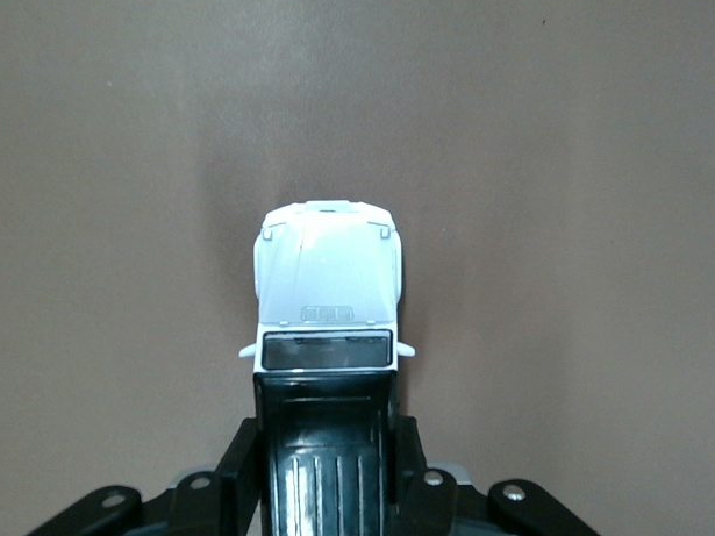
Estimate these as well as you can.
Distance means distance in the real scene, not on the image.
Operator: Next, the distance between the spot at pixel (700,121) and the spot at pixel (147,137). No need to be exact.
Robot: Approximately 22 centimetres.
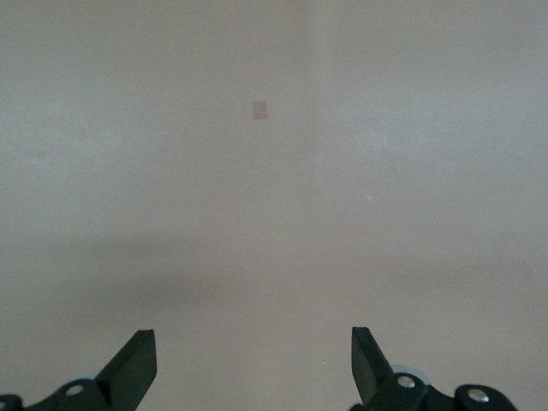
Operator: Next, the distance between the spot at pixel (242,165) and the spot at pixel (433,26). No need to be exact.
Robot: Approximately 41 centimetres.
